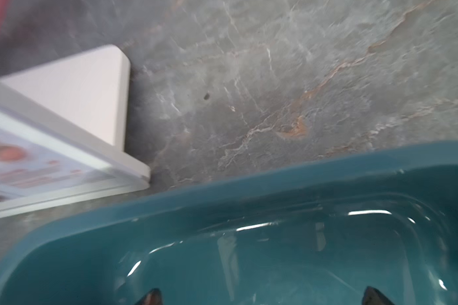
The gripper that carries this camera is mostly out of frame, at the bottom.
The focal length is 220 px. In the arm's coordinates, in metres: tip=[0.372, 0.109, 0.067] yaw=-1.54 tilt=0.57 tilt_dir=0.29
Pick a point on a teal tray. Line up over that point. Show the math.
Teal tray: at (309, 252)
Going straight down, the gripper lands at: (275, 267)
Offset right in the image: about 0.022 m
Offset up in the image: about 0.010 m
Image right, in the arm's axes = (cos(yaw), sin(yaw)) = (cos(-1.54), sin(-1.54)) = (0.031, -1.000)
Image up, in the arm's axes = (-sin(yaw), cos(yaw)) = (1.000, 0.031)
Move = offset right * image right + offset up * image up = 0.022 * (0.031, -1.000) + 0.010 * (1.000, 0.031) = (0.011, -0.022) m
Target = tip + move = (0.372, 0.109) + (0.011, -0.022) = (0.383, 0.087) m
Length of the move = sqrt(0.011^2 + (-0.022)^2) = 0.025 m
Lined up before the move (within 0.02 m)? 0.025 >= 0.02, so no
